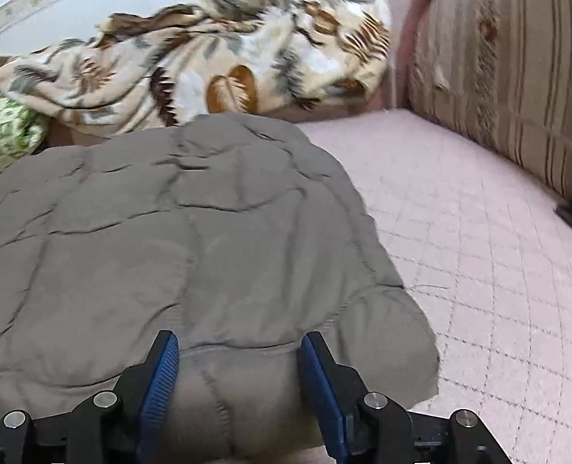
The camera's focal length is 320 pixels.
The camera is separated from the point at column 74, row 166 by two hundred fifty-five millimetres.
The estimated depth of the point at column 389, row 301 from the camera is one hundred forty-five millimetres.
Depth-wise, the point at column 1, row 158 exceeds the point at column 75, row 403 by three hundred eighty-five millimetres.
